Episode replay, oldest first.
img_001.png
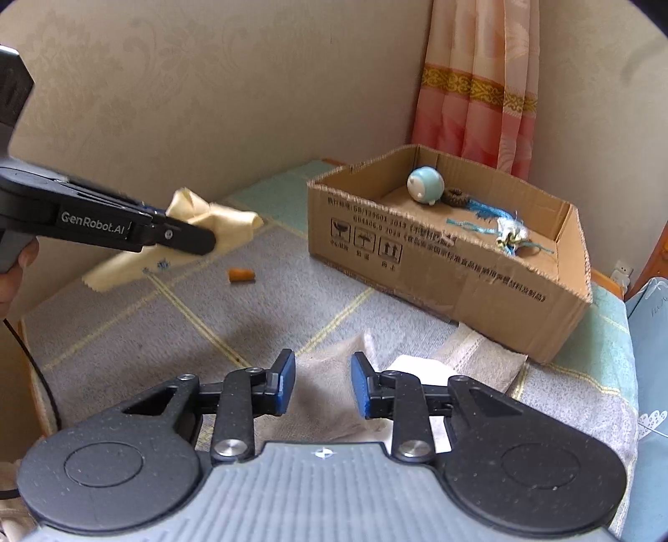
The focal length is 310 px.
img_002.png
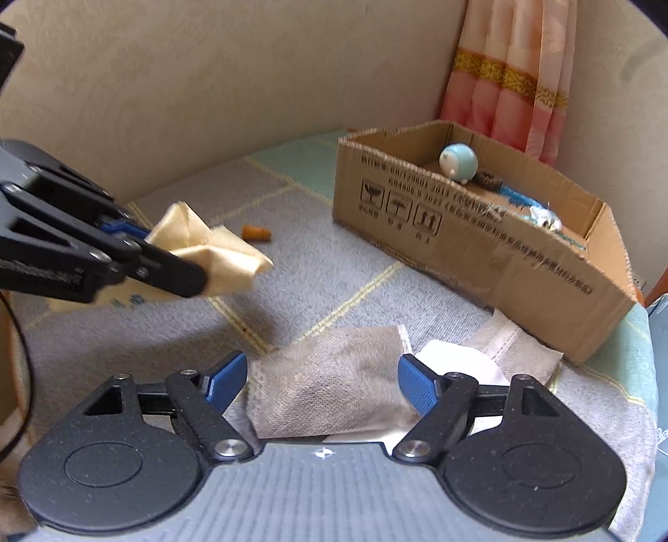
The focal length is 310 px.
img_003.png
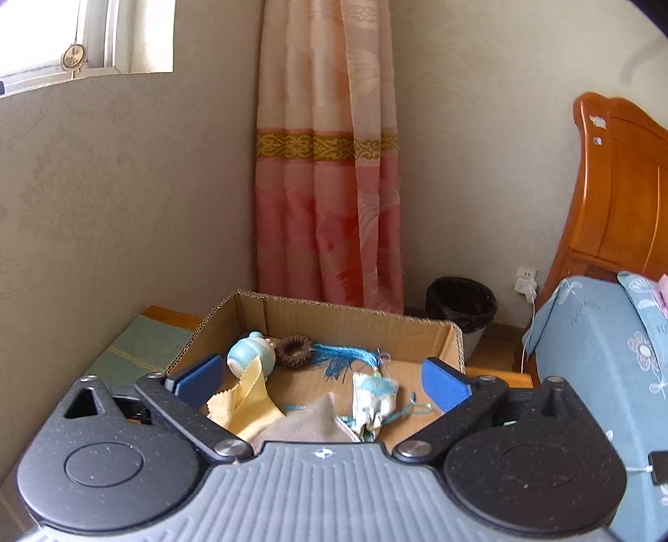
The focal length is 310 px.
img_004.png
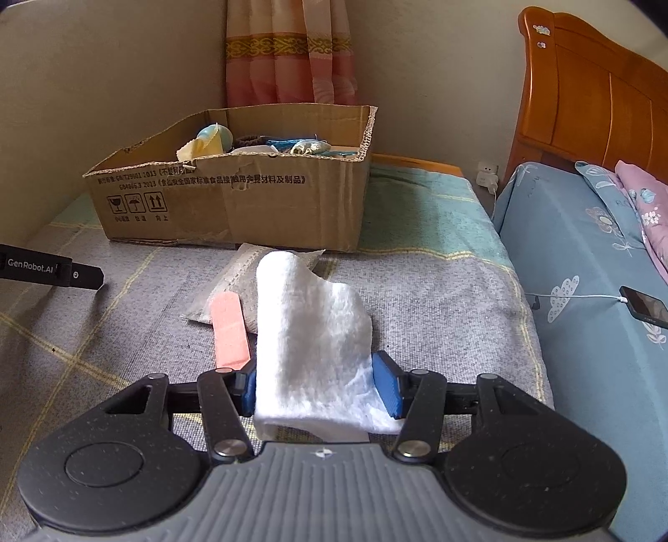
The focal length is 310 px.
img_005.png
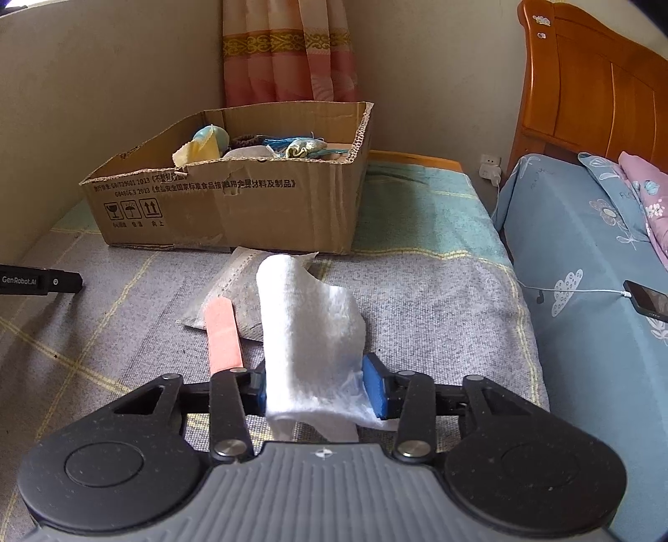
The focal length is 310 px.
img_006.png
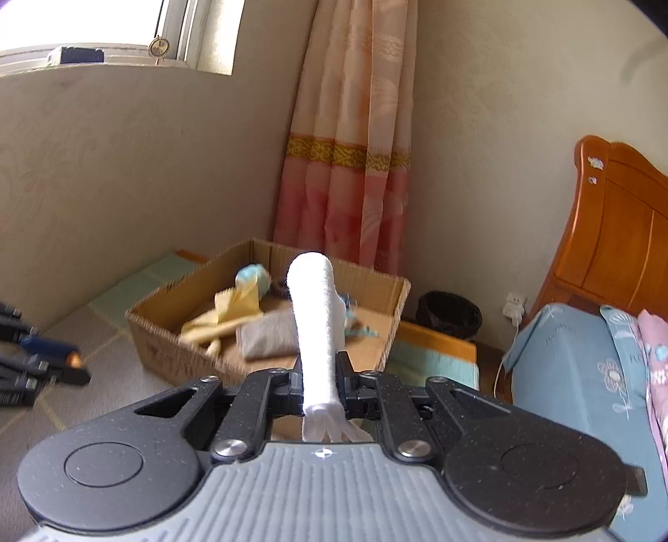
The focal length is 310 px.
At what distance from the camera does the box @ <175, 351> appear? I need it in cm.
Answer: The depth is 26.0 cm.
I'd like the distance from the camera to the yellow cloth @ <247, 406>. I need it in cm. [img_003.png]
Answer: Maybe 26.0 cm.
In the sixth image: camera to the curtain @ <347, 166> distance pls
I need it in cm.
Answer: It's 76.1 cm away.
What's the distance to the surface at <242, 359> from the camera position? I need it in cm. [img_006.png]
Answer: About 32.9 cm.
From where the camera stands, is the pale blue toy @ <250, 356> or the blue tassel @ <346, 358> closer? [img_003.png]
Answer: I'd say the pale blue toy.
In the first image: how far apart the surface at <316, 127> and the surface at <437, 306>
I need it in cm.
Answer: approx 40.9 cm
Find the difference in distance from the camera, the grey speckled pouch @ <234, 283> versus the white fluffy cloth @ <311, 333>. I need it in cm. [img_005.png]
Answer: Estimated 6.2 cm.
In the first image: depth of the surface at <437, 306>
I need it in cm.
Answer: Somewhere near 24.4 cm.
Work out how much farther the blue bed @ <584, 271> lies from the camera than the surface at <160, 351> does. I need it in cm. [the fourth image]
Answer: By about 28.6 cm.
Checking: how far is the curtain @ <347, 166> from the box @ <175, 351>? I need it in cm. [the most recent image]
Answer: The distance is about 65.1 cm.
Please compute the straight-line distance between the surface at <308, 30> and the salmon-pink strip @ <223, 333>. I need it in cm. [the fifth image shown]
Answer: Approximately 78.2 cm.
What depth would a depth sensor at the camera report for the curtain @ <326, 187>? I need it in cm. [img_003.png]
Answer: Maybe 65.4 cm.
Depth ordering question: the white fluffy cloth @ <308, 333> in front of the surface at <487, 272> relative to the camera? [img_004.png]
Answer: Yes
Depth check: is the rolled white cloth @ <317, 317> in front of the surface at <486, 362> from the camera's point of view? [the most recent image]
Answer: Yes
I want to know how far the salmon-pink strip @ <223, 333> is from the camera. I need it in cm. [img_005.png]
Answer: Roughly 17.4 cm.
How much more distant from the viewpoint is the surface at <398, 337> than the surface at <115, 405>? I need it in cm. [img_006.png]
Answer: About 16.3 cm further away.
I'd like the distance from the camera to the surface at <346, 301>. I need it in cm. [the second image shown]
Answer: Estimated at 21.0 cm.
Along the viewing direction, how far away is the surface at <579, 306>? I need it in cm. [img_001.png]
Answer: Maybe 16.1 cm.
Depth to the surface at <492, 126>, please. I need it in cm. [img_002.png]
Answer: I'd say 61.8 cm.
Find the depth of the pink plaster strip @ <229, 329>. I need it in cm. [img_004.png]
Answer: I'd say 17.2 cm.
